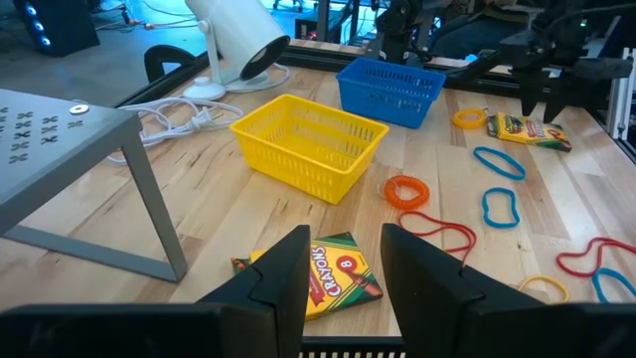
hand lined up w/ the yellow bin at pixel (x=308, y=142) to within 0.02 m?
no
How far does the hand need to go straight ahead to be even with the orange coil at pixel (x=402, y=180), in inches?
10.6 in
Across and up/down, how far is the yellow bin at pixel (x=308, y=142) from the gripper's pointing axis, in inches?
left by 1.1 in and down by 1.7 in
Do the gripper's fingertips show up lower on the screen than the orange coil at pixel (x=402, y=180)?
yes
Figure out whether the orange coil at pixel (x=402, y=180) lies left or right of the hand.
right
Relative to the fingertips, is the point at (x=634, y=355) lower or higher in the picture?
lower
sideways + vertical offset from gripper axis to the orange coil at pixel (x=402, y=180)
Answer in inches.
right by 3.5 in and down by 2.9 in
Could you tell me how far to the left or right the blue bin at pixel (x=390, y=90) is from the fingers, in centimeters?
right by 9.0 cm
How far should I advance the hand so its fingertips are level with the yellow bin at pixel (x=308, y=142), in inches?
13.2 in
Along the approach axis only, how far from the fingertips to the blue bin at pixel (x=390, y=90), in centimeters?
38.7 cm
